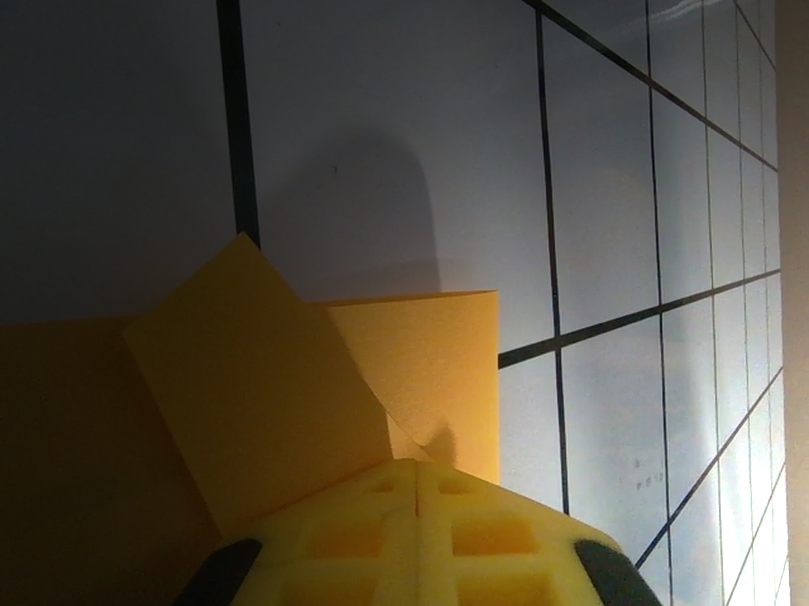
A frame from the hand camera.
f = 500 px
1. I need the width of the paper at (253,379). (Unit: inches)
1.1 in.
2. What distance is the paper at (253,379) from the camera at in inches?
2.8 in.
